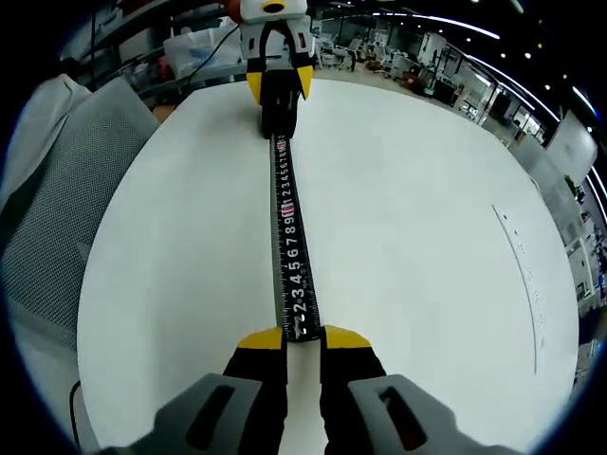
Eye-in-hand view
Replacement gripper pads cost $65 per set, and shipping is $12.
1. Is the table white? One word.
Yes
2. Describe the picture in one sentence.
A fisheye view shows a black measuring tape stretched across a white table between two grippers with yellow parts, with an office-like room in the background.
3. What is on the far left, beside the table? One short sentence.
It is a grey mesh chair back.
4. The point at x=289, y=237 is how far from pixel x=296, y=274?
3.0 cm
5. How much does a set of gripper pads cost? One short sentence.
A set of gripper pads costs $65.
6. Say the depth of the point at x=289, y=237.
15.0 cm
